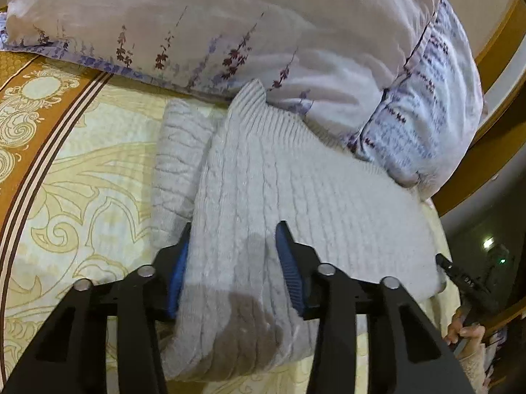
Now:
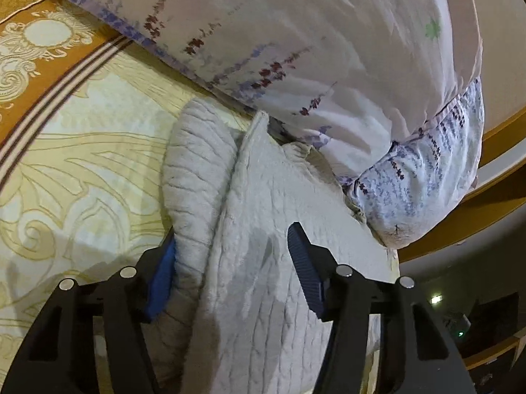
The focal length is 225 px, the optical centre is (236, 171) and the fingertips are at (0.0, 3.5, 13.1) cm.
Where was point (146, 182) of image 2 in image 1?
[144, 176]
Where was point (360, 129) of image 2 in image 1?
[338, 84]
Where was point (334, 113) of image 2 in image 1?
[306, 77]
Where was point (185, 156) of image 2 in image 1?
[168, 146]
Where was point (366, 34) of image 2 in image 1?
out of view
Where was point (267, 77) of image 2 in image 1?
[231, 65]
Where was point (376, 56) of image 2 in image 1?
[316, 10]
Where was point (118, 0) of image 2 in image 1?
[90, 45]
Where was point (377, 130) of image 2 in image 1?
[356, 80]
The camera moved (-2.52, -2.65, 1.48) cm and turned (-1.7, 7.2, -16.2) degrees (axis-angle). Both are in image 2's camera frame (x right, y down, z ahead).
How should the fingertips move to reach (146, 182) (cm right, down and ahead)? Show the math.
Same point in image 1: (144, 176)
Lens distortion: small
Corrected for the turn = (144, 176) rotated by (1.7, -7.2, 16.2) degrees = (113, 138)
Shift in y = 138 - 182 = -44 px
Pixels from centre = 138 - 171 = -33 px
Depth = (focal length × move down - pixels from centre × move ahead) / shift = (225 × (-2.65) - (-33) × 1.48) / (-44) = (-596.25 - (-48.84)) / (-44) = -547.41 / (-44) = 12.4 cm
Right of the camera ≈ -5.3 cm
Down from the camera ≈ 0.6 cm
Offset = (right, down, depth) - fingertips = (-5.3, 0.6, 12.4) - (0.0, 3.5, 13.1) = (-5.3, -2.9, -0.7) cm
Between the fingers? no
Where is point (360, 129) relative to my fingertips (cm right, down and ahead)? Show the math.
Same point in image 1: (338, 84)
Lens distortion: significant, but it mostly cancels in the depth
Corrected for the turn = (338, 84) rotated by (1.7, -7.2, 16.2) degrees = (327, 108)
Shift in x = 327 - 360 = -33 px
Pixels from centre = 327 - 236 = 91 px
Depth = (focal length × move right - pixels from centre × move ahead) / shift = (225 × (-2.52) - 91 × 1.48) / (-33) = (-567 - 134.68) / (-33) = -701.68 / (-33) = 21.3 cm
Right of the camera ≈ 13.3 cm
Down from the camera ≈ -4.6 cm
Offset = (right, down, depth) - fingertips = (13.3, -4.6, 21.3) - (0.0, 3.5, 13.1) = (13.3, -8.1, 8.2) cm
Between the fingers? no
